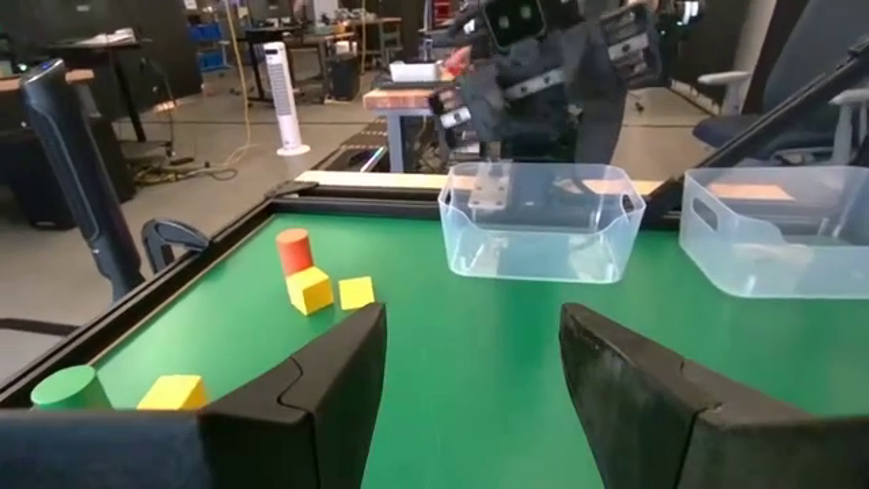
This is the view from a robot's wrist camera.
Q1. Imagine a barrier running down the right edge of the frame. Which would be nearer to it sideways, the yellow block @ <177, 394> or the yellow cube @ <308, 285>?
A1. The yellow cube.

Q2. If the yellow cube @ <308, 285> were shoved straight toward the yellow block @ <177, 394>, which way would it slide in the camera's view, left or right?
A2. Left.

Q3. If pixel rows were numbered from the bottom of the photo upward, which of the yellow block @ <177, 394> or the yellow cube @ <308, 285> would sit on a lower-numbered row?
A3. The yellow block.

